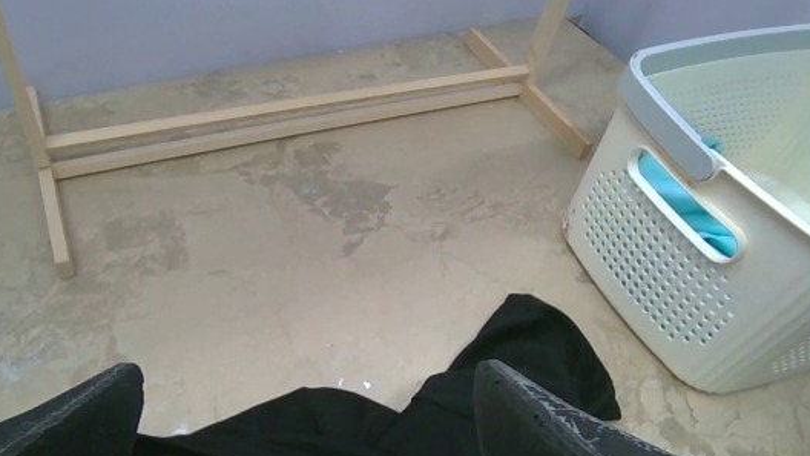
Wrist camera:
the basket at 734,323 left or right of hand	Right.
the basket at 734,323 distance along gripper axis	19.7cm.
